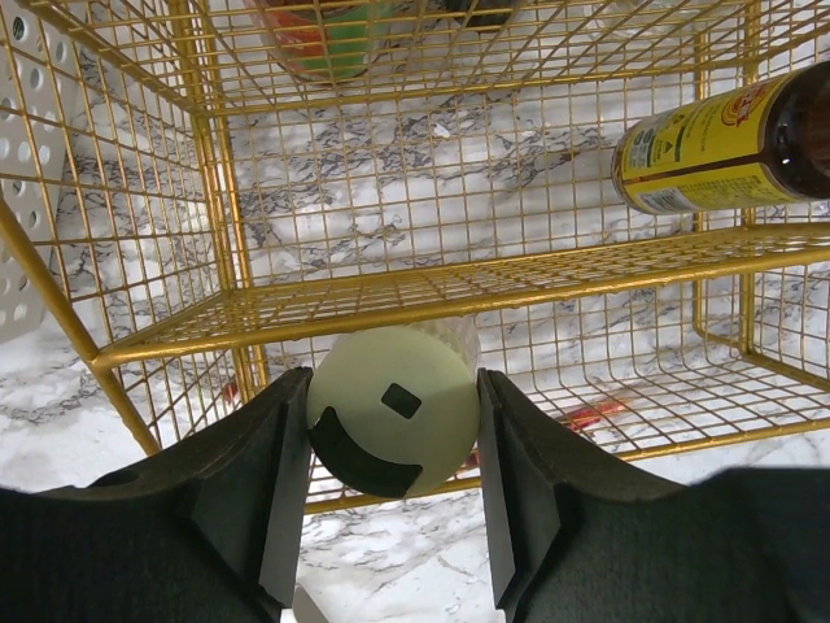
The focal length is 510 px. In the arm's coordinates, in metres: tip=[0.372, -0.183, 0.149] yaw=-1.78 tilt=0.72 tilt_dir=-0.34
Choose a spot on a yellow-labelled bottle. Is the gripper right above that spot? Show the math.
Yellow-labelled bottle: at (726, 144)
Going straight down, the gripper lands at: (396, 382)
Gap right in the image: about 0.102 m
Gap up in the image: about 0.070 m
Image right, in the arm's axes = (cos(yaw), sin(yaw)) = (cos(-1.78), sin(-1.78)) = (-0.208, -0.978)
Image up, in the arm's axes = (-sin(yaw), cos(yaw)) = (0.978, -0.208)
Move = gap right * image right + gap up * image up = 0.102 * (-0.208, -0.978) + 0.070 * (0.978, -0.208) = (0.047, -0.114) m
Target = tip + move = (0.372, -0.183) + (0.047, -0.114) = (0.419, -0.297) m
Length of the move = sqrt(0.047^2 + (-0.114)^2) = 0.123 m
Lined up (within 0.02 m)? 0.123 >= 0.02, so no
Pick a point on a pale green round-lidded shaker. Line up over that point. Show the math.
Pale green round-lidded shaker: at (389, 403)
Going straight down, the gripper lands at: (396, 382)
Gap right in the image: about -0.004 m
Gap up in the image: about 0.002 m
Image right, in the arm's axes = (cos(yaw), sin(yaw)) = (cos(-1.78), sin(-1.78)) = (-0.208, -0.978)
Image up, in the arm's axes = (-sin(yaw), cos(yaw)) = (0.978, -0.208)
Move = gap right * image right + gap up * image up = -0.004 * (-0.208, -0.978) + 0.002 * (0.978, -0.208) = (0.003, 0.003) m
Target = tip + move = (0.372, -0.183) + (0.003, 0.003) = (0.375, -0.180) m
Length of the move = sqrt(0.003^2 + 0.003^2) = 0.004 m
Lined up to begin with (within 0.02 m)? 0.004 < 0.02, so yes
